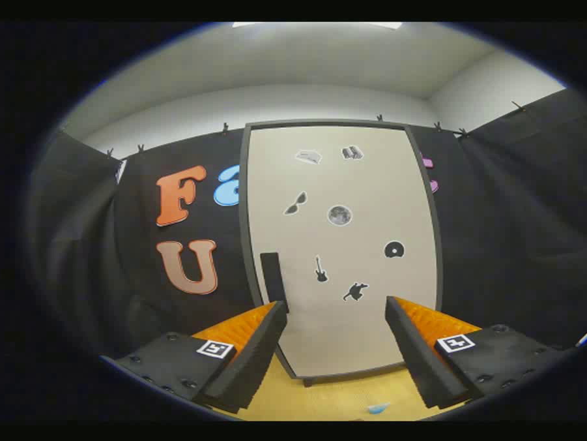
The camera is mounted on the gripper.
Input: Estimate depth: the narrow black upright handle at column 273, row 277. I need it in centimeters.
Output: 31.6 cm
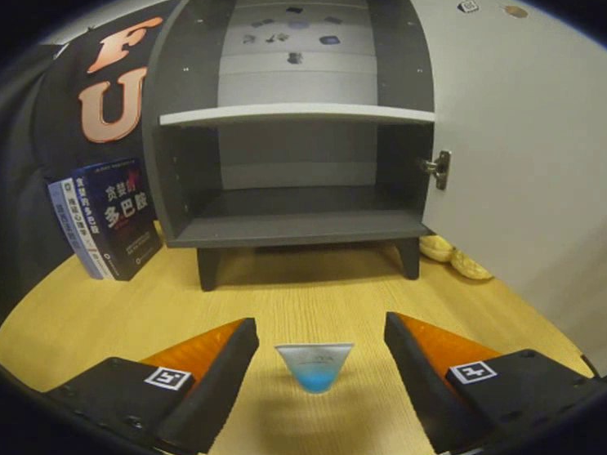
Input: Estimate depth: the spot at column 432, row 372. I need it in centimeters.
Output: 7.4 cm
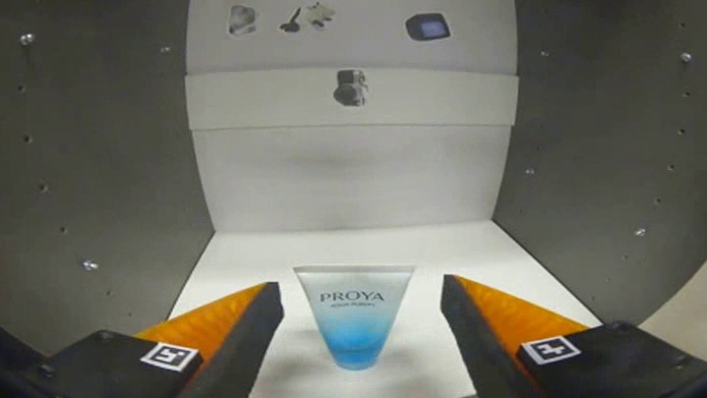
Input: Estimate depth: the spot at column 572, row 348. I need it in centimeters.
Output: 6.8 cm
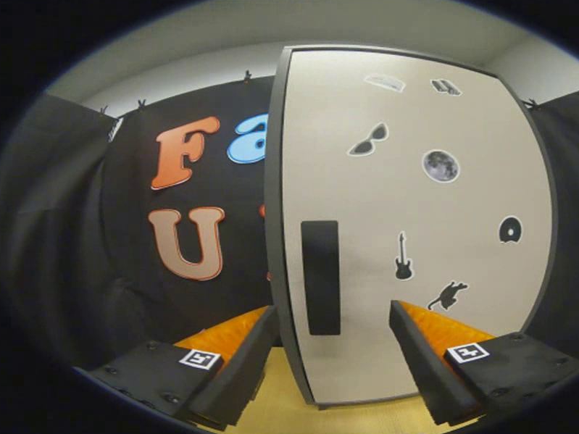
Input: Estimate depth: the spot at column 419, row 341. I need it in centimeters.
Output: 8.0 cm
